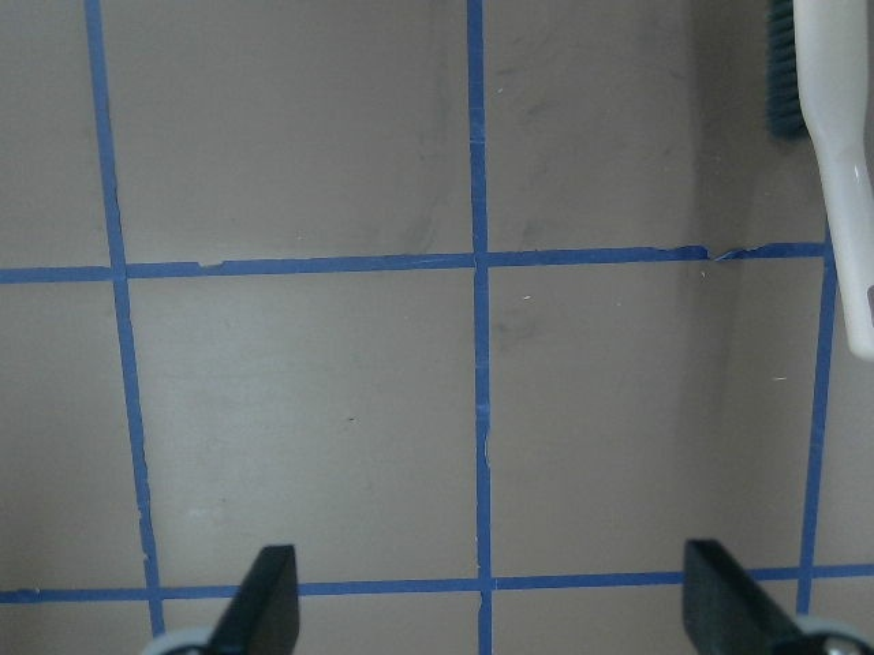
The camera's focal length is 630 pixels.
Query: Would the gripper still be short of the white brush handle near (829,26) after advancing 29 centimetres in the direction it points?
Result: no
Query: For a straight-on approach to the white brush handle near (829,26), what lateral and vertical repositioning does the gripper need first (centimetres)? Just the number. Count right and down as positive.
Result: (20.6, -20.9)
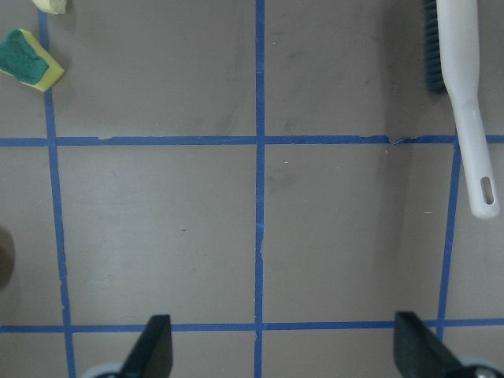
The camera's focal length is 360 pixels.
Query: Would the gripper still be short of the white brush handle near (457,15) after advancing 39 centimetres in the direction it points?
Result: no
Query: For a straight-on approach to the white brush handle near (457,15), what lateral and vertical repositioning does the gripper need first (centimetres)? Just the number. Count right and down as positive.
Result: (19.1, -21.2)
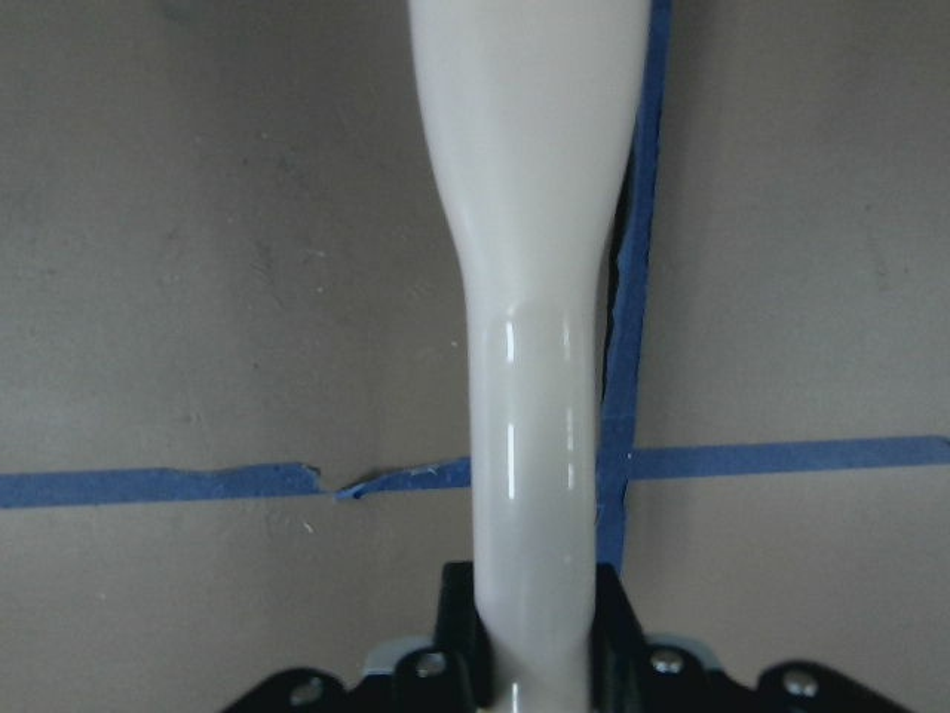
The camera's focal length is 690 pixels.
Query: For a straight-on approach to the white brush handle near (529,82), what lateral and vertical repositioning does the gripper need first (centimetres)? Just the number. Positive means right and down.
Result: (-0.4, -10.7)
